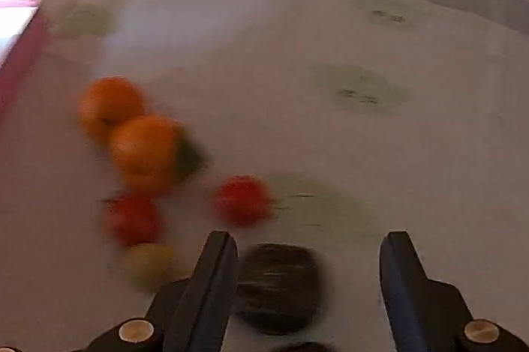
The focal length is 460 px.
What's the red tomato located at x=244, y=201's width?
1.1 in

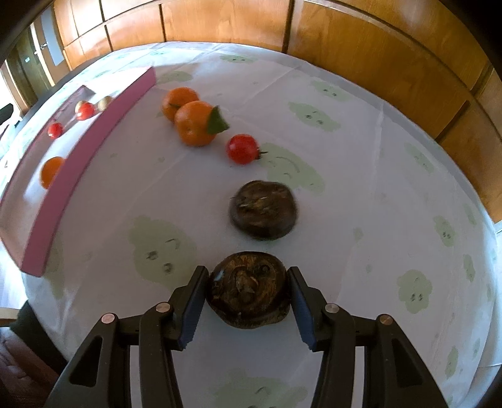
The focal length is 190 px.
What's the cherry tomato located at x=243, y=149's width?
1.0 in

